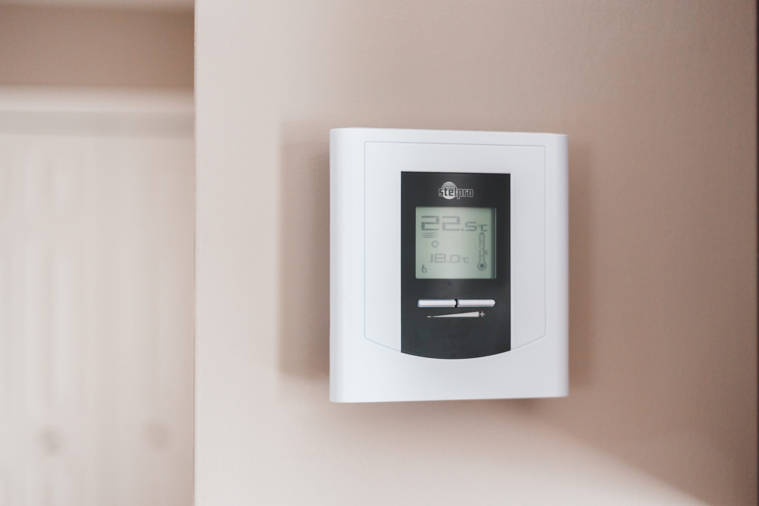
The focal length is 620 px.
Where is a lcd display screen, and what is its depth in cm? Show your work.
Location: (455, 243)
Opposite edges: (416, 243), (495, 242)
Size in pixels = sqrt((495 - 416)^2 + (243 - 242)^2) = 79 px
Actual size ≈ 3.6 cm
Depth = focal length * actual size / size in pixels = 620 * 3.6 / 79 = 28.3 cm
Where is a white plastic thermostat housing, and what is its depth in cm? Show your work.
Location: (384, 283)
Opposite edges: (443, 399), (450, 130)
Size in pixels = sqrt((450 - 443)^2 + (399 - 130)^2) = 269 px
Actual size ≈ 12.0 cm
Depth = focal length * actual size / size in pixels = 620 * 12.0 / 269 = 27.7 cm
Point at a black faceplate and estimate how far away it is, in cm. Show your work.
Location: (416, 289)
Opposite edges: (454, 172), (455, 357)
Size in pixels = sqrt((455 - 454)^2 + (357 - 172)^2) = 185 px
Actual size ≈ 8.3 cm
Depth = focal length * actual size / size in pixels = 620 * 8.3 / 185 = 27.8 cm
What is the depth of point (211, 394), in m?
0.281
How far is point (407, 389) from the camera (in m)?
0.271
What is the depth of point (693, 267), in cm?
31.4
